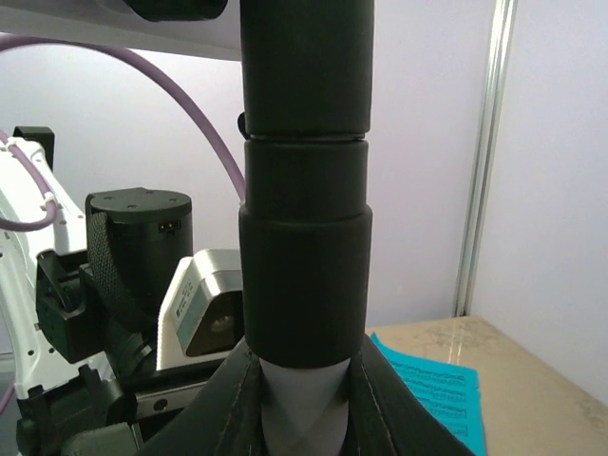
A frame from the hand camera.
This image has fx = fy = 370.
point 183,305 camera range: 15 cm
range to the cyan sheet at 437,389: 62 cm
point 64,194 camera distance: 33 cm
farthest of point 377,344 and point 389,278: point 389,278
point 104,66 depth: 61 cm
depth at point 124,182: 67 cm
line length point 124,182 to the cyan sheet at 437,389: 65 cm
